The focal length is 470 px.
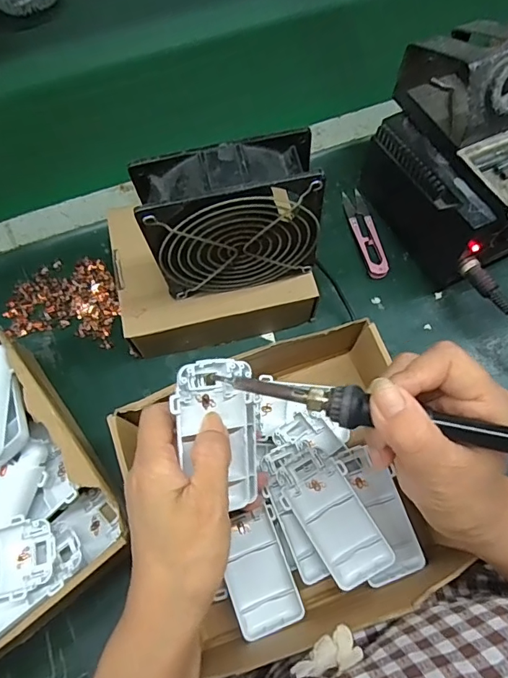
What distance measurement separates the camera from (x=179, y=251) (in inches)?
12.77

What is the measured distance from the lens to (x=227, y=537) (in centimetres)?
25.5

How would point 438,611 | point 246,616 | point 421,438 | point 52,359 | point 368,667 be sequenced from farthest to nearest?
point 52,359, point 246,616, point 438,611, point 368,667, point 421,438

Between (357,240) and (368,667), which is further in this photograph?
(357,240)

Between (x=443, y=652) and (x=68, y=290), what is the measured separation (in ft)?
1.309

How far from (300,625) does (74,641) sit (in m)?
0.169

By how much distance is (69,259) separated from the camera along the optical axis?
0.456 metres

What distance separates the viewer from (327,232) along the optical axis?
47.2 cm

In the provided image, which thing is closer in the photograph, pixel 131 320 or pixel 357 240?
pixel 131 320

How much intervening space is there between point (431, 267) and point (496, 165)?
0.336ft

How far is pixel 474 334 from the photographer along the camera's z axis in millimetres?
428

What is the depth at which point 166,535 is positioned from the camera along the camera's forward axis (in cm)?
24.8

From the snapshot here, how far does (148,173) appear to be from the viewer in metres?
0.300

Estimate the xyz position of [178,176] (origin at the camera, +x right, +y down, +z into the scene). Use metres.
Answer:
(-0.048, -0.104, 0.298)

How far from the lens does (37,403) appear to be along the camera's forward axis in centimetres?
33.6

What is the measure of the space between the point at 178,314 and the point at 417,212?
25.8 cm

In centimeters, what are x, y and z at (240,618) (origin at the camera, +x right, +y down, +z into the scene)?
(-0.9, 19.4, 32.5)

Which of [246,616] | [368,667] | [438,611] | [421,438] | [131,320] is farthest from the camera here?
[131,320]

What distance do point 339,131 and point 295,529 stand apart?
41.2cm

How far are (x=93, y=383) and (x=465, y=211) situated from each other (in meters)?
0.342

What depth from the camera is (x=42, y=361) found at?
1.379 ft

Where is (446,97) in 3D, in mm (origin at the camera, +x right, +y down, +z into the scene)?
(173, -217, 419)

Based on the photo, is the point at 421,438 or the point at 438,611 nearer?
the point at 421,438
